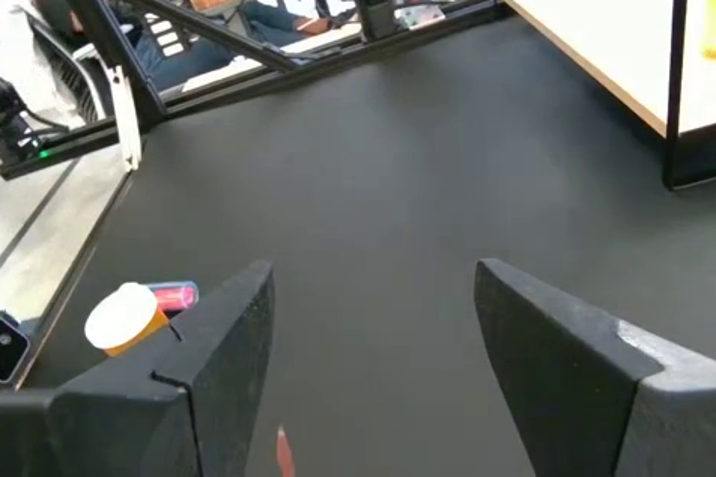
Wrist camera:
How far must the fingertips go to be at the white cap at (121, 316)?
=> approximately 26.1 cm
